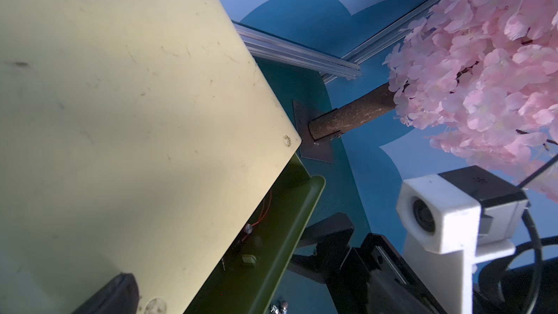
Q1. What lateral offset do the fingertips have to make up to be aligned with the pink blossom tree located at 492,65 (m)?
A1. Just about 0.309 metres to the right.

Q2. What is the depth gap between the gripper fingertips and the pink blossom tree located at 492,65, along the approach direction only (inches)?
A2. 9.7 inches forward.

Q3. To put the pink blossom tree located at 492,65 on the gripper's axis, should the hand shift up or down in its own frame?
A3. Shift up.

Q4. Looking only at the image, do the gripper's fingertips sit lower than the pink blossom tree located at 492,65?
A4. Yes.

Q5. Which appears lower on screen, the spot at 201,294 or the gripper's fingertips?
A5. In the frame, the spot at 201,294 appears lower than the gripper's fingertips.

